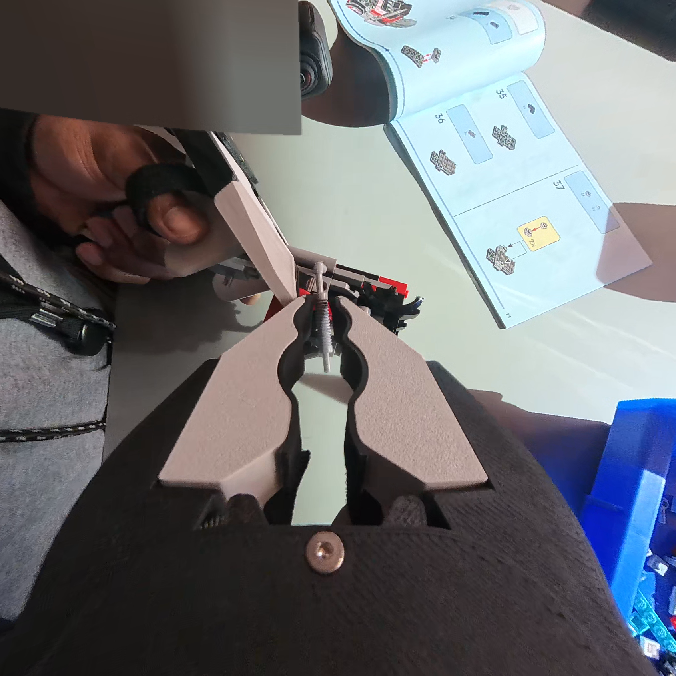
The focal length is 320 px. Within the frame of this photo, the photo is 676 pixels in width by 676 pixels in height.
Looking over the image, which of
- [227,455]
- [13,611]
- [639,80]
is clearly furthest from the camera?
[639,80]

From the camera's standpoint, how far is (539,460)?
227mm

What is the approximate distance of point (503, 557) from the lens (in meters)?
0.056

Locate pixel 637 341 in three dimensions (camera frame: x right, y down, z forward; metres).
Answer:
(0.217, 0.002, 0.243)

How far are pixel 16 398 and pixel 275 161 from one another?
9.37 inches

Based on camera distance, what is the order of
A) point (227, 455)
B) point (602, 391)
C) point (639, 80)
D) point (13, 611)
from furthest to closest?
point (639, 80) > point (602, 391) > point (13, 611) > point (227, 455)

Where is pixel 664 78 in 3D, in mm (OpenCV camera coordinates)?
(281, -224, 284)

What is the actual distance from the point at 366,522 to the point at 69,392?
0.208 metres

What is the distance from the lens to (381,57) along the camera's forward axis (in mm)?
247

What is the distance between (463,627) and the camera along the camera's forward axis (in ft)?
0.148

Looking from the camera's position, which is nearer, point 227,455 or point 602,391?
point 227,455

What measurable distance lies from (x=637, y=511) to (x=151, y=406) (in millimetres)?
296

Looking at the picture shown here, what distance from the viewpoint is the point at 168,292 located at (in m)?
0.244

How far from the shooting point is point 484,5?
26.8 centimetres

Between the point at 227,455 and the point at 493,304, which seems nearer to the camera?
the point at 227,455

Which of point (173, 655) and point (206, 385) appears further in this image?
point (206, 385)

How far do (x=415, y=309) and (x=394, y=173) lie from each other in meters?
0.158

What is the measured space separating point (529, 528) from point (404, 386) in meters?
0.039

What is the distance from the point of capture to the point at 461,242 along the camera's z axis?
25.4cm

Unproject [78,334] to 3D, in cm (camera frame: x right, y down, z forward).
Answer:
(-16.8, -0.3, 20.2)

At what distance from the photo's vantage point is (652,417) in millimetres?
184

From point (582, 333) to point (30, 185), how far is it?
371 millimetres

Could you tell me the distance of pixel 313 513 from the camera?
218 millimetres
